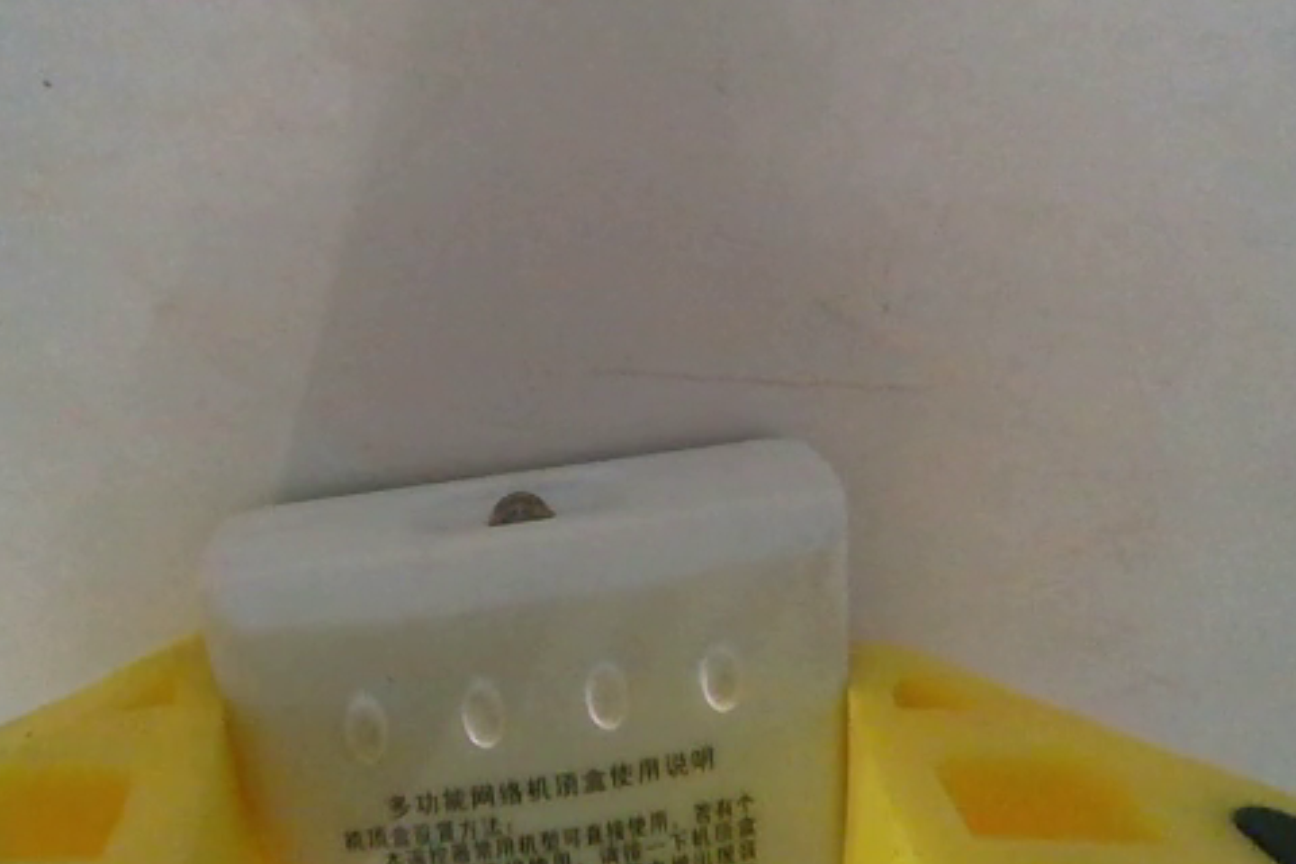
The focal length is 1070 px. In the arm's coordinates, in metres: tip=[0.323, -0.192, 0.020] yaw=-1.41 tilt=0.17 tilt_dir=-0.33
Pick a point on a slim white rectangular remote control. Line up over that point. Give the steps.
Slim white rectangular remote control: at (538, 703)
Going straight down, the gripper lands at: (553, 704)
Offset right in the image: about -0.002 m
Offset up in the image: about 0.011 m
Image right, in the arm's axes = (cos(yaw), sin(yaw)) = (cos(-1.41), sin(-1.41)) = (0.160, -0.987)
Image up, in the arm's axes = (-sin(yaw), cos(yaw)) = (0.987, 0.160)
Move = offset right * image right + offset up * image up = -0.002 * (0.160, -0.987) + 0.011 * (0.987, 0.160) = (0.011, 0.004) m
New position = tip + move = (0.323, -0.192) + (0.011, 0.004) = (0.334, -0.188) m
Length of the move = sqrt(0.011^2 + 0.004^2) = 0.012 m
Lined up before moving (within 0.02 m)? 0.012 < 0.02, so yes
